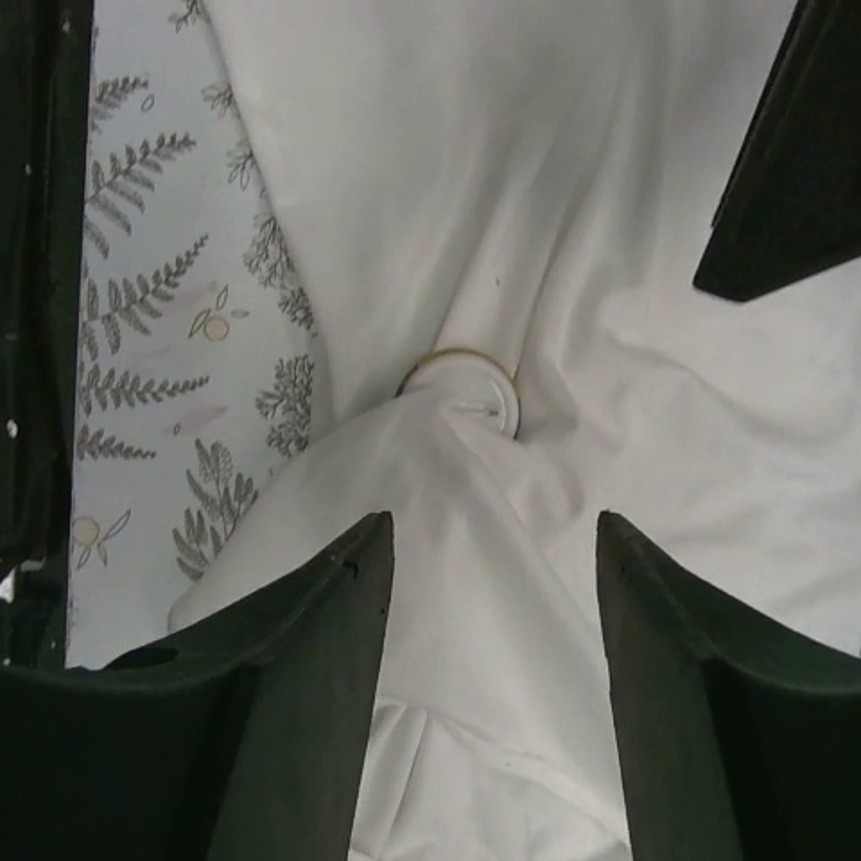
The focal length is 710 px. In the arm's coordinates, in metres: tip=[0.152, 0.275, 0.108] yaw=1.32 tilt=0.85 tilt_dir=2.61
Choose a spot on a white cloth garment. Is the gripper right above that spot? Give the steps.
White cloth garment: at (495, 174)
Going straight down, the gripper lands at: (425, 484)
Offset right in the image ≈ 0.027 m
Offset up in the image ≈ 0.100 m
Image right, in the arm's axes = (cos(yaw), sin(yaw)) = (cos(1.32), sin(1.32)) = (0.248, 0.969)
Image up, in the arm's axes = (-sin(yaw), cos(yaw)) = (-0.969, 0.248)
Move = offset right × image right + offset up × image up = 0.027 × (0.248, 0.969) + 0.100 × (-0.969, 0.248) = (-0.090, 0.051) m
New position = tip + move = (0.152, 0.275) + (-0.090, 0.051) = (0.062, 0.326) m
Distance to move = √((-0.090)² + 0.051²) = 0.103 m
Lined up (within 0.02 m)? 0.103 ≥ 0.02, so no
